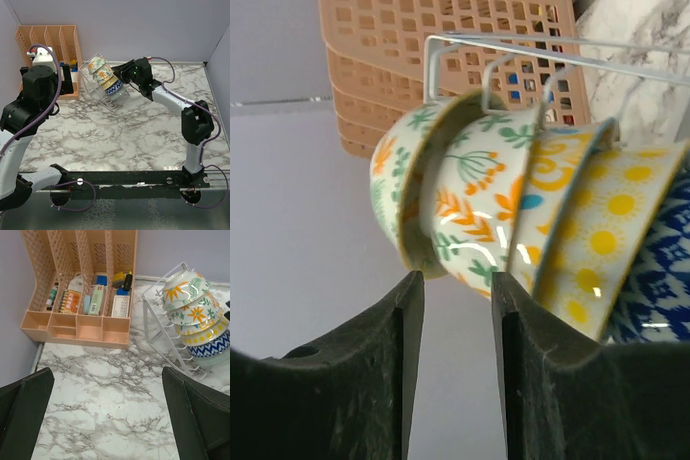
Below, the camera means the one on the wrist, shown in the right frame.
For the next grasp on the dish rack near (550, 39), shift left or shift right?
Going by the photo, right.

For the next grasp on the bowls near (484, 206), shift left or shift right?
Going by the photo, right.

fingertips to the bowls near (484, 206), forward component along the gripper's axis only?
3.6 cm or so.

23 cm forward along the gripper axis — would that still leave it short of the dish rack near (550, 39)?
yep

